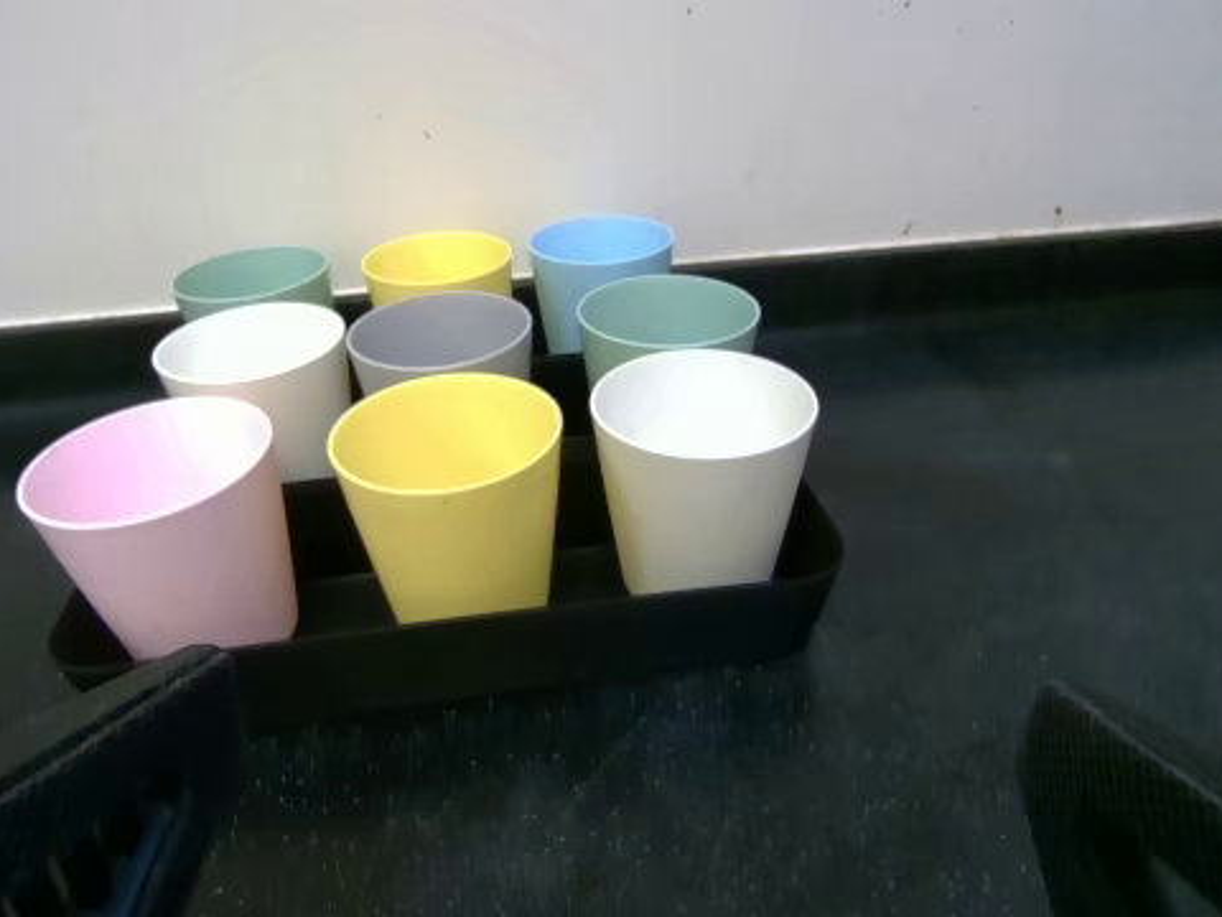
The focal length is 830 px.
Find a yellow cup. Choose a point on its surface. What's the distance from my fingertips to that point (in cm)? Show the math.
Where the fingertips would meet: pixel (590, 766), depth ≈ 9.6 cm
Yellow cup: pixel (444, 444), depth ≈ 30.2 cm
Forward = object depth - fingertip depth = 30.2 - 9.6 = 20.6 cm
Right of the fingertips ≈ -5.3 cm
Down from the fingertips ≈ -4.2 cm
Straight-line distance = √(forward² + right² + down²) = √(20.6² + (-5.3)² + (-4.2)²) = 21.7 cm
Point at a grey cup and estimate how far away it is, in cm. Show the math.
Position in the image: (444, 332)
Edge pixels: (350, 349), (530, 331)
Apparent size = √((530 - 350)² + (349 - 331)²) = 181 px
Actual size ≈ 7.6 cm
Distance from the camera = focal length × actual size / apparent size = 830 × 7.6 / 181 = 34.9 cm
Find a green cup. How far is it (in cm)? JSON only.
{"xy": [653, 314], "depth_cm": 37.3}
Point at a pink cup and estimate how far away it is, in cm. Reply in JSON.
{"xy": [143, 564], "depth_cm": 23.7}
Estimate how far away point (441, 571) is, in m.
0.255
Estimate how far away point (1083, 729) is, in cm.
7.8
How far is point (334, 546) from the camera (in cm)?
33.2
